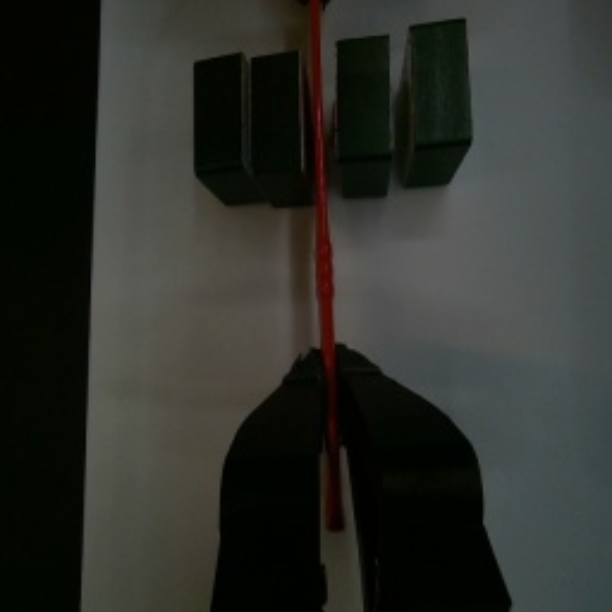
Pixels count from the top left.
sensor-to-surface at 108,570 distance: 18.1 centimetres
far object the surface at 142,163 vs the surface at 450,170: the surface at 142,163
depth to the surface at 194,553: 17.7 centimetres
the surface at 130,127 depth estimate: 19.8 centimetres
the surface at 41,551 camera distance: 18.7 centimetres
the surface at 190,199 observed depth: 19.1 centimetres
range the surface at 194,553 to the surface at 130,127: 16.6 centimetres
